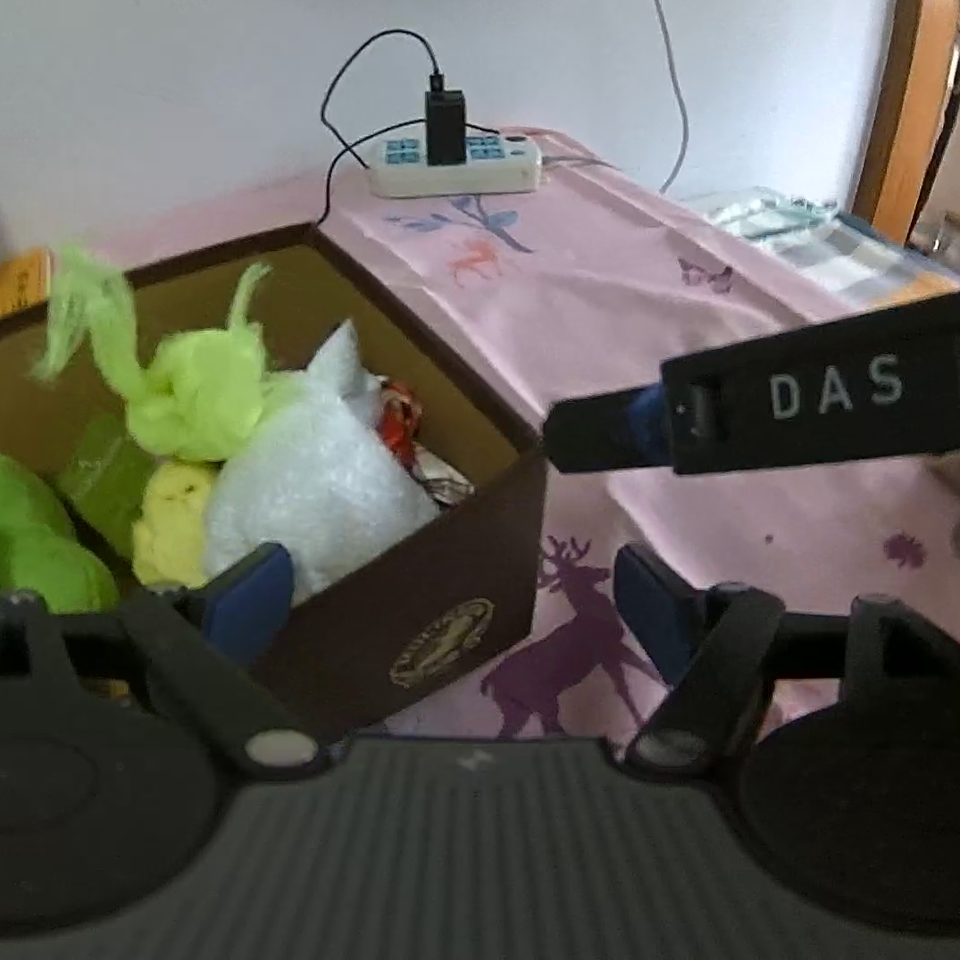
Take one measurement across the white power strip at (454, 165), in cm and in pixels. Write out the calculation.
Physical span ≈ 16.3 cm
Edges: (370, 169), (541, 162)
Apparent span = √((541 − 370)² + (169 − 162)²) = 171 px
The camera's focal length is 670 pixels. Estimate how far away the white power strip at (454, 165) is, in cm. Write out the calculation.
Depth = focal length × physical span ÷ apparent span = 670 × 16.3 ÷ 171 = 63.9 cm
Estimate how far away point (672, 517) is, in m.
0.310
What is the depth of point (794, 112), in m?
1.030
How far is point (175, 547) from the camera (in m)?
0.210
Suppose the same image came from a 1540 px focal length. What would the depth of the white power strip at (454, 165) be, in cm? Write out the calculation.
Depth = focal length × physical span ÷ apparent span = 1540 × 16.3 ÷ 171 = 146.8 cm
